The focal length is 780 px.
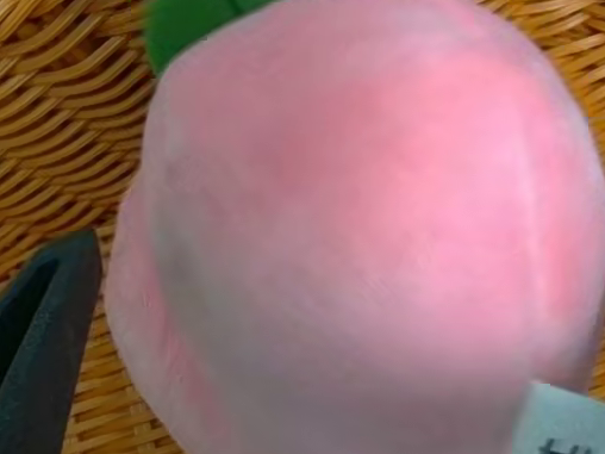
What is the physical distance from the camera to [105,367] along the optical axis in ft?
0.760

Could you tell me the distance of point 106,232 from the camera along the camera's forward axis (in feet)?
0.788

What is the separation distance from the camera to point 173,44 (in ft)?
0.573

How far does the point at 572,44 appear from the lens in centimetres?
21.9

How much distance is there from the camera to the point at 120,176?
0.230 meters

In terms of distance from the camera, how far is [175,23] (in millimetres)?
172

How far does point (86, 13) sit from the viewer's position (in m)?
0.179

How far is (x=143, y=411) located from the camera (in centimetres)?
22.7
